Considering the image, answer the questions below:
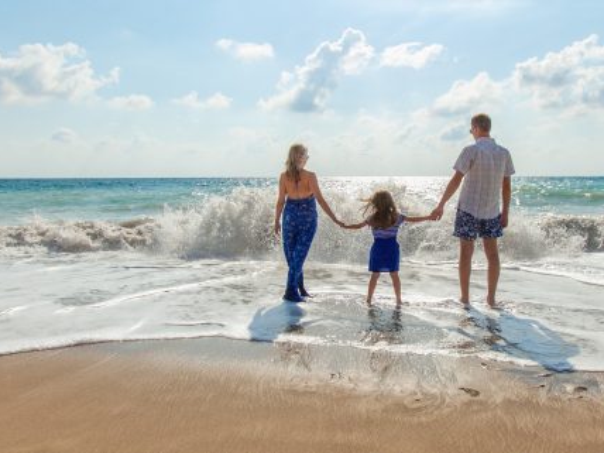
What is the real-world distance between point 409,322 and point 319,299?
1.38 m

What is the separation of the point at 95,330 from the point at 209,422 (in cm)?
231

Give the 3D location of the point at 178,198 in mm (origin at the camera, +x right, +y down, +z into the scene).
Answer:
(-6003, -1402, 31937)

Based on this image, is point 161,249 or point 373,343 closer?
point 373,343

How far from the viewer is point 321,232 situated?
11217mm

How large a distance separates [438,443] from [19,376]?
8.64ft

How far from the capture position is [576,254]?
423 inches

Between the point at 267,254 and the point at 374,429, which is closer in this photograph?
the point at 374,429

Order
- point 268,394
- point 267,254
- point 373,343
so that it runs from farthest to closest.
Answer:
point 267,254 → point 373,343 → point 268,394

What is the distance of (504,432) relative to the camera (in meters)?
2.81

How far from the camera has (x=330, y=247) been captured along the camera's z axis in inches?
431

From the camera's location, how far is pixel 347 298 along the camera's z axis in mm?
6370

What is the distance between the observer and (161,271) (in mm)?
8653

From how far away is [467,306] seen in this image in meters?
5.80

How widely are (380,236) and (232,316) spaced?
1626 mm

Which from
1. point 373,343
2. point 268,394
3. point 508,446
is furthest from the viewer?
point 373,343

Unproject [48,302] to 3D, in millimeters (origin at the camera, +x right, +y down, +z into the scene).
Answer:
(-2393, 732, 6340)

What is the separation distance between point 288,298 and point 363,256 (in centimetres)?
455

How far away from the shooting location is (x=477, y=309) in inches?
224

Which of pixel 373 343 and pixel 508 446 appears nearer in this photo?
pixel 508 446

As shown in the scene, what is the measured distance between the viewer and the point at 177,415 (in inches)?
126

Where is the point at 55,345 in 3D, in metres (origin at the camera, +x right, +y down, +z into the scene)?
(-1.73, 0.85, 4.71)

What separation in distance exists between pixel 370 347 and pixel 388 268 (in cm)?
173
